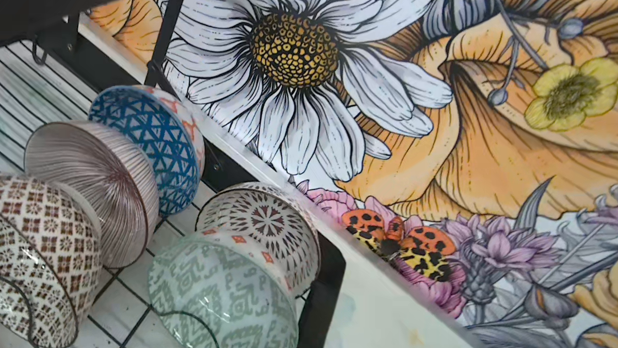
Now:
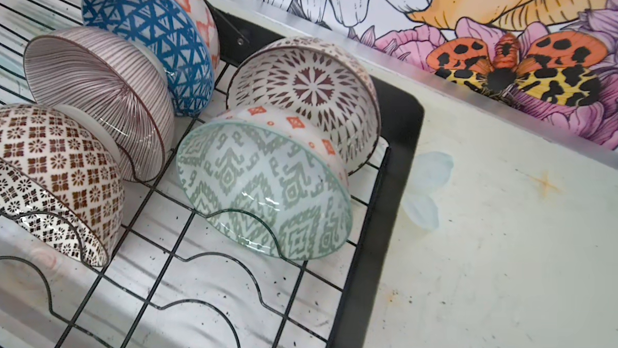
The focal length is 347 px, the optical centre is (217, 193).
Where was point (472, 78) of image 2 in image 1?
[370, 240]
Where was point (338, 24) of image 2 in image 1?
[283, 169]
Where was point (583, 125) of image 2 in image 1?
[438, 295]
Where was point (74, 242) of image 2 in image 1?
[22, 316]
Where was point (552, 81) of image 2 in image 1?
[422, 258]
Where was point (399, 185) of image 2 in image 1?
[325, 320]
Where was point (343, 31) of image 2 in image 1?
[285, 176]
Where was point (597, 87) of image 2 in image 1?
[448, 270]
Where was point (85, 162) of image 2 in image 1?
[85, 248]
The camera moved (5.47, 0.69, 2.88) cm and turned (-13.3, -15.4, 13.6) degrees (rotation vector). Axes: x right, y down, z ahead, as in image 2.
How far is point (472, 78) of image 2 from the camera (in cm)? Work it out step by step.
In image 1: (370, 240)
Lens distortion: small, but non-square pixels can throw off triangulation
Depth: about 37.9 cm
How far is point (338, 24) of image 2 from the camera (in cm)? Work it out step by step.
In image 1: (283, 169)
Lens distortion: small, but non-square pixels can throw off triangulation
Depth: about 40.1 cm
